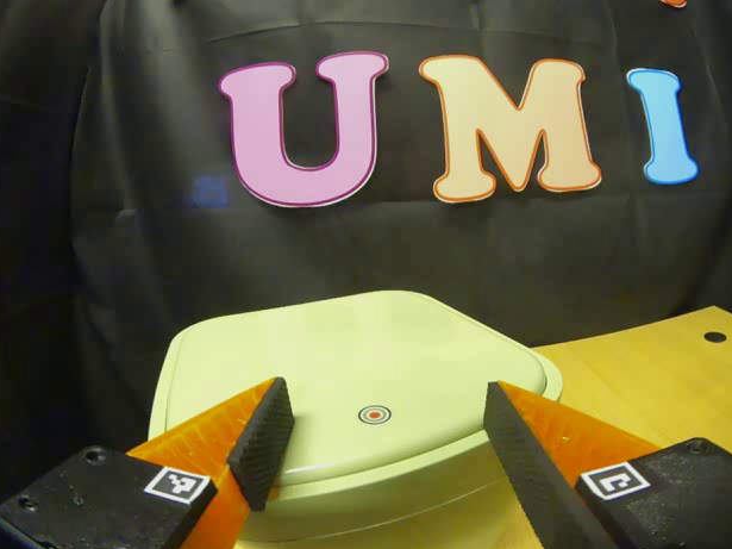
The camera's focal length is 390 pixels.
[INFO] estimated depth of pixel (187, 450): 9.6 centimeters
[INFO] pixel (231, 216) range from camera: 64.1 centimeters
[INFO] pale green desktop garbage bin (x, y): (356, 456)
